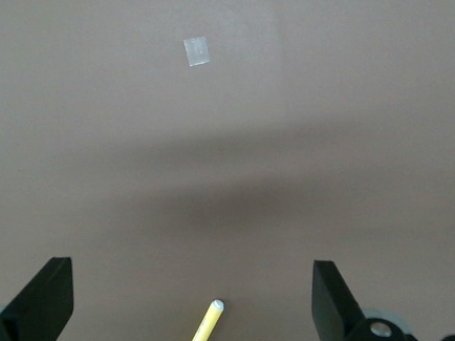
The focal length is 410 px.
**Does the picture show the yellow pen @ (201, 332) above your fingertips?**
no

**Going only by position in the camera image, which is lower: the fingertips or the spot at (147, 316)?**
the spot at (147, 316)

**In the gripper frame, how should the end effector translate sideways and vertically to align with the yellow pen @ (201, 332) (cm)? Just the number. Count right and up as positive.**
(-1.1, -22.6)

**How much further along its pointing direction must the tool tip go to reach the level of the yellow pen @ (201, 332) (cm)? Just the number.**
30.3

